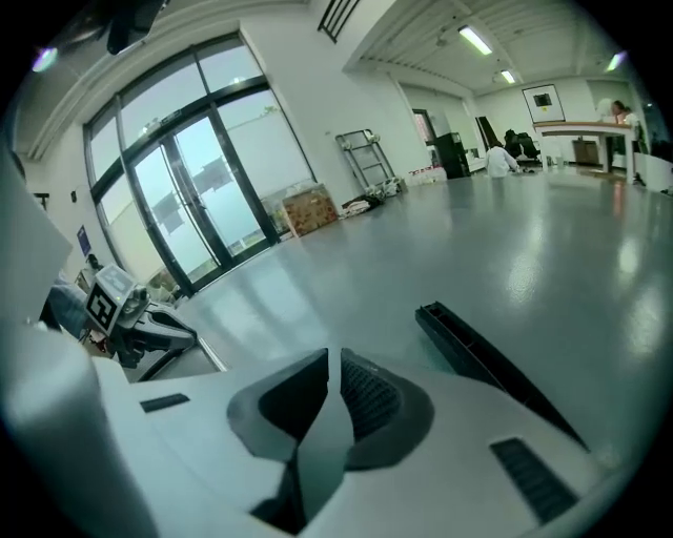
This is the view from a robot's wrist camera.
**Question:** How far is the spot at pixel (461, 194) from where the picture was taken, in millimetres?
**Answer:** It's roughly 846 mm from the lens.

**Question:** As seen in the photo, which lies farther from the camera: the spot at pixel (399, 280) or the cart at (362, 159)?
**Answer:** the cart at (362, 159)

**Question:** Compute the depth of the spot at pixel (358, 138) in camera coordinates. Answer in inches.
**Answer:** 78 in, roughly.

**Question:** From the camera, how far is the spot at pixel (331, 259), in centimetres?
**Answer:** It's about 73 cm away.

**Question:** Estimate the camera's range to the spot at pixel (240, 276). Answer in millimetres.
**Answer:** 1364 mm from the camera.

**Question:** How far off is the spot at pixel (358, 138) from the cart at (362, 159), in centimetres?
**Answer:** About 36 cm, straight-line.

